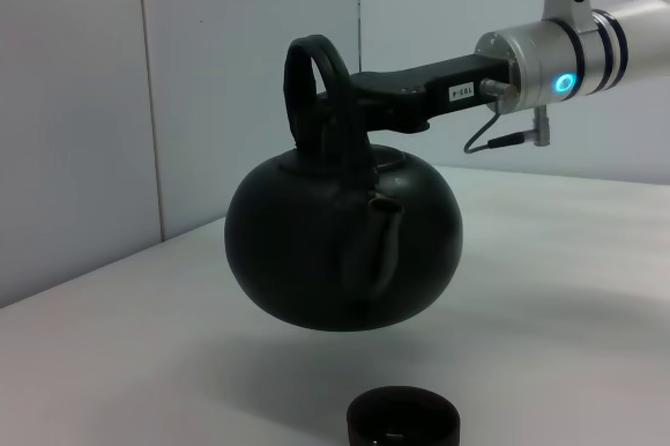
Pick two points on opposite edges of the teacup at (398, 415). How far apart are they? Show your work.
Physical size ≈ 5.2 cm
Endpoints: (347, 415), (459, 415)
Apparent size = 459 - 347 = 112 px
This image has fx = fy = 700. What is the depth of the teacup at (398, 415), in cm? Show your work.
Distance from the camera = focal length · physical size / apparent size = 700 · 5.2 / 112 = 32.5 cm
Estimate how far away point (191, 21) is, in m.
0.693
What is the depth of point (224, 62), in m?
0.744
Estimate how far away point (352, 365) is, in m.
0.432
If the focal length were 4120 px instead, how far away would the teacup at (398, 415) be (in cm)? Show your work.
Distance from the camera = focal length · physical size / apparent size = 4120 · 5.2 / 112 = 191.3 cm
